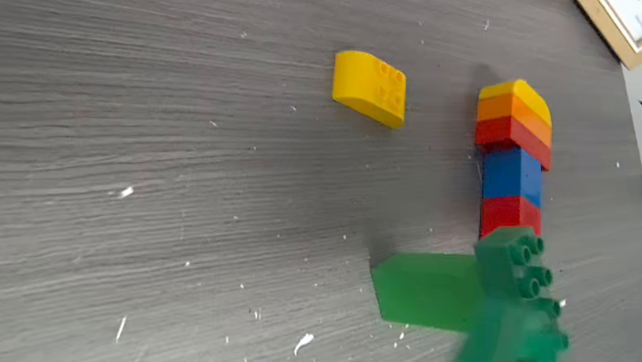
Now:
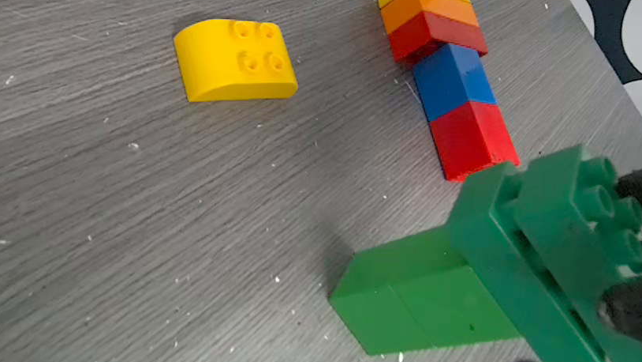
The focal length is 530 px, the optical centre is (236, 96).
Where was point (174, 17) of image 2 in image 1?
[341, 40]
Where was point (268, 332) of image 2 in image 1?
[329, 263]
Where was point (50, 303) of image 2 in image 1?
[226, 171]
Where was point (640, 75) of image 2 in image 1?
out of view
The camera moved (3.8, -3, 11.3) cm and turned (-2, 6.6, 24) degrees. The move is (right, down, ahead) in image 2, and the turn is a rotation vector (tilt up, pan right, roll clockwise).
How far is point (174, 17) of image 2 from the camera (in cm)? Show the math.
Same point in image 1: (341, 40)
Lens distortion: small
Corrected for the turn = (341, 40) rotated by (2, -6.6, -24) degrees = (246, -3)
Shift in x = 246 - 174 = 72 px
Pixels from centre = 246 - 236 = 10 px
Depth = (focal length * move right - pixels from centre * move ahead) / shift = (530 * 3.8 - 10 * 11.3) / 72 = (2014 - 113) / 72 = 1901 / 72 = 26.4 cm
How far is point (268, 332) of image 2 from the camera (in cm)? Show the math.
Same point in image 1: (329, 263)
Lens distortion: small, but non-square pixels can throw off triangulation
Depth by eye ≈ 21.8 cm
